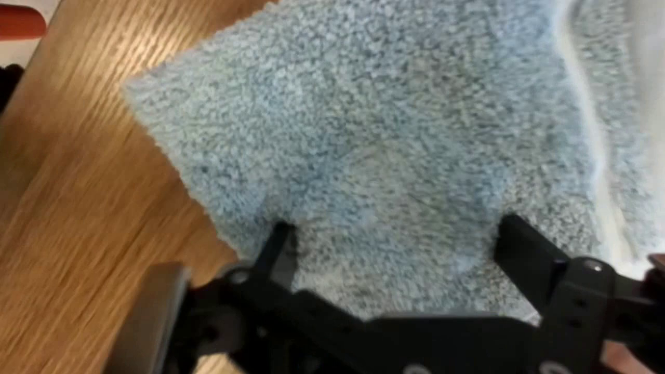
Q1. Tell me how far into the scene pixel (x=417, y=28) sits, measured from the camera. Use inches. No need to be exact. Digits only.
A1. 5

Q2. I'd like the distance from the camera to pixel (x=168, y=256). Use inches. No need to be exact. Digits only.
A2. 6

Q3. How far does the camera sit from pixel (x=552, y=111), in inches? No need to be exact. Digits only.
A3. 6

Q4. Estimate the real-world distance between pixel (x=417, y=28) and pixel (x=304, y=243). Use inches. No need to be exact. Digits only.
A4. 4

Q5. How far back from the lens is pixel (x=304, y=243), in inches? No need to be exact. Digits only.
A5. 6

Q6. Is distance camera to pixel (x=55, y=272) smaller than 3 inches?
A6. no

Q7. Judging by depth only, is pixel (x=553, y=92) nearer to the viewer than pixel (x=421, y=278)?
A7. yes

